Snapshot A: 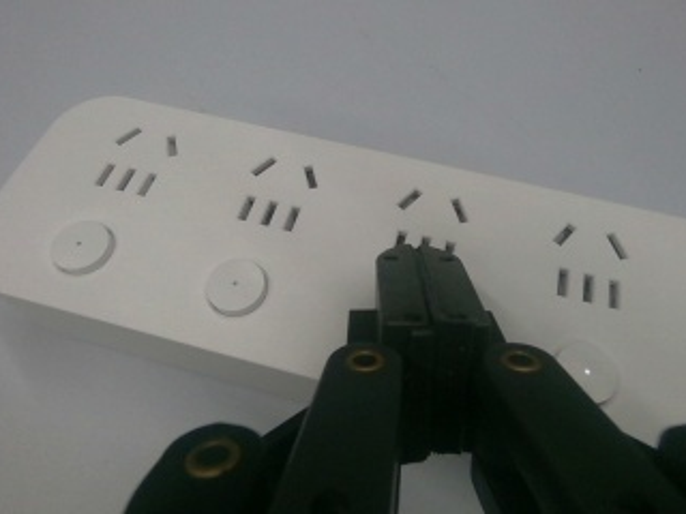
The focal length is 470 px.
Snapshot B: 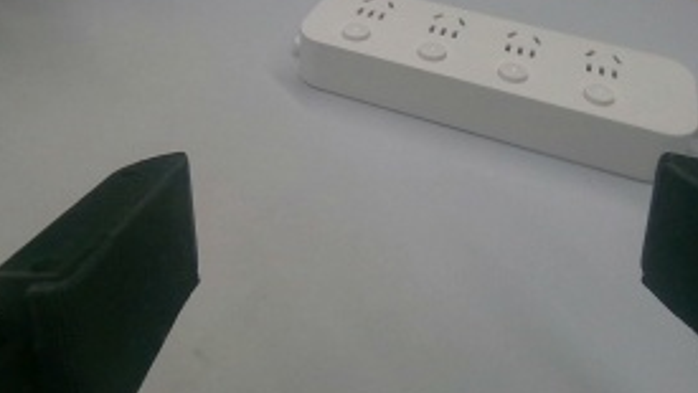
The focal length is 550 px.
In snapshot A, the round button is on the left.
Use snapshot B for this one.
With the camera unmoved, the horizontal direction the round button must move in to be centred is left.
